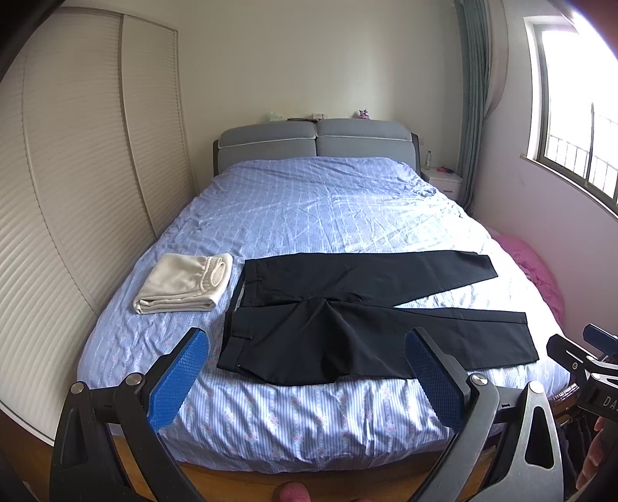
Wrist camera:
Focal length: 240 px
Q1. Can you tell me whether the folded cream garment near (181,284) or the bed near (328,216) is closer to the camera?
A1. folded cream garment

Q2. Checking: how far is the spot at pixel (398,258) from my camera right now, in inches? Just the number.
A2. 31.5

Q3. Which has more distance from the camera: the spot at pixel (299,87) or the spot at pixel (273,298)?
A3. spot at pixel (299,87)

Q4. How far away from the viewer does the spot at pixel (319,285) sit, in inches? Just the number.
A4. 27.6

